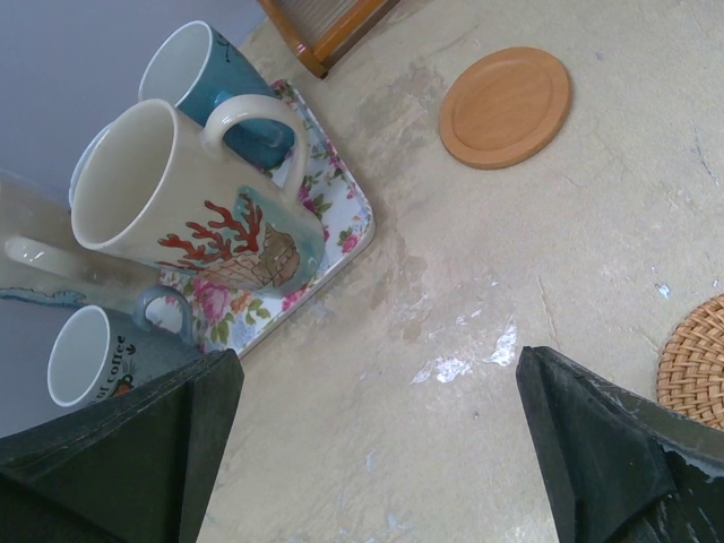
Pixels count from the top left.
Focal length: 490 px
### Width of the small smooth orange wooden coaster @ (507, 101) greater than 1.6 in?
Yes.

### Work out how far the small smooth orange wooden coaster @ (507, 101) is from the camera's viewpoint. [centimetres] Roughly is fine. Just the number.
32

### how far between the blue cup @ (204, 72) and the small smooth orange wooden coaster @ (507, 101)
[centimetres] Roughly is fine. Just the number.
21

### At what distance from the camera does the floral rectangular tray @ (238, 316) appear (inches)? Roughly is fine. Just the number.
15

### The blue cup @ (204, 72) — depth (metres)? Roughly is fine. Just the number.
0.33

